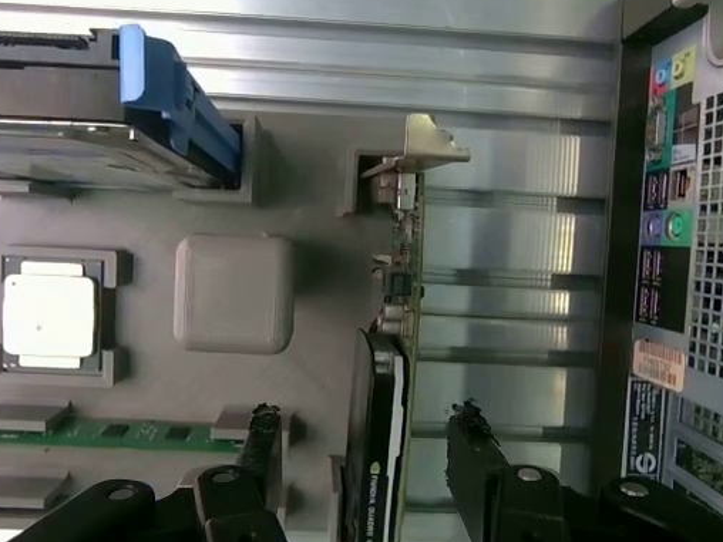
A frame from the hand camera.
Depth reading at pixel (269,531)? I need it in centimeters. Write numbers in words.
=> eight centimetres
What's the depth to pixel (592,74)? I need it in centimeters. Write numbers in words.
=> twenty-eight centimetres
Need depth of pixel (551,285) from the camera. I need it in centimeters. Write numbers in words.
=> twenty-nine centimetres
How far apart, point to point, are pixel (47,148) and pixel (396,364)? I need it in centimeters. Write numbers in words.
=> thirteen centimetres
Work out how much farther pixel (53,296) lies from the camera than pixel (47,148) does. I need it in centimeters. Write numbers in words.
=> eleven centimetres
What depth would a depth sensor at the camera report for pixel (157,470)? I need it in centimeters. Write numbers in words.
=> twenty-seven centimetres
Give me the depth of pixel (396,364). I need it in centimeters. Write numbers in words.
=> twenty-one centimetres
